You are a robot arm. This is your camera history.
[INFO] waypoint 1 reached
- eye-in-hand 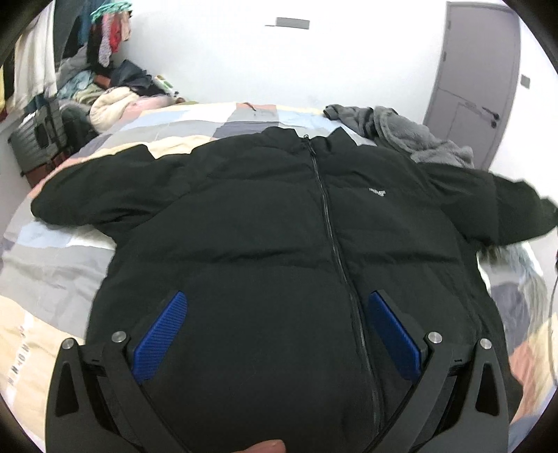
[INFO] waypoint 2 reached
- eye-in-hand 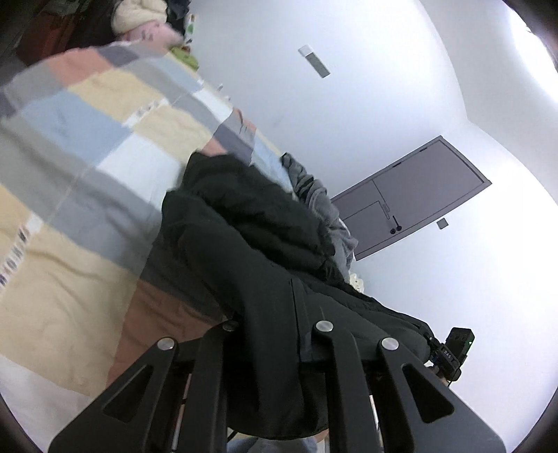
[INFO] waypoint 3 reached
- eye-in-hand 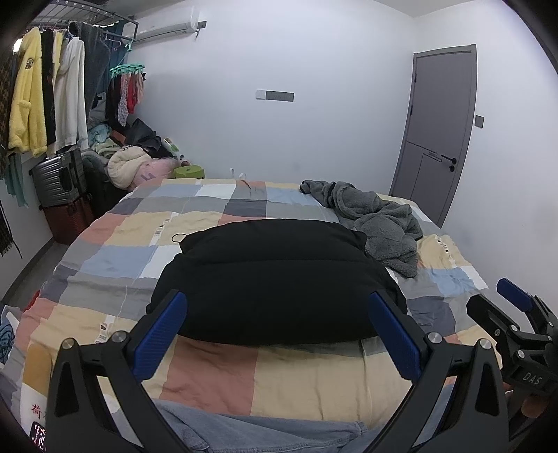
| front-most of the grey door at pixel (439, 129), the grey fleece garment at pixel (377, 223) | grey fleece garment |
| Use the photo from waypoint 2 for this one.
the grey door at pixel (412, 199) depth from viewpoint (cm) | 172.4 |
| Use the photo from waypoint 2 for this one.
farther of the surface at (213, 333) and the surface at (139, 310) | surface at (139, 310) |
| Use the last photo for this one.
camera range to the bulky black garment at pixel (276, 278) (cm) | 37.0 |
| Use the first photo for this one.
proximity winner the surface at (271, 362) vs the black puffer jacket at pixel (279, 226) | surface at (271, 362) |
